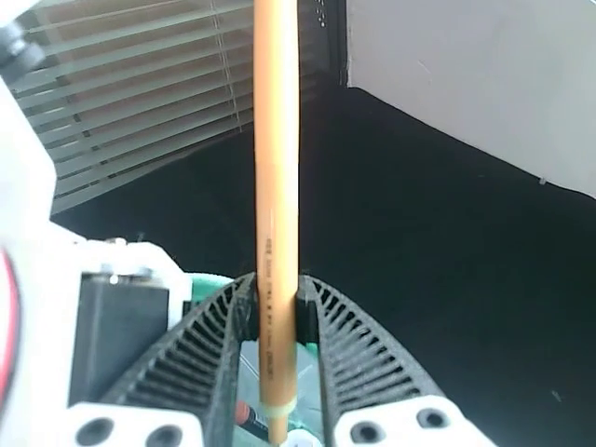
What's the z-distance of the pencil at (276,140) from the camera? Roughly 12.2 cm from the viewpoint.
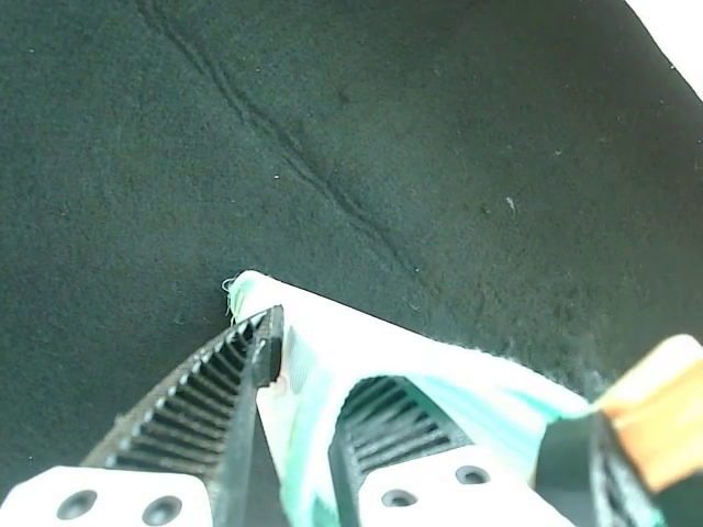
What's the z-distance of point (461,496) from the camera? Roughly 7.2 cm from the viewpoint.
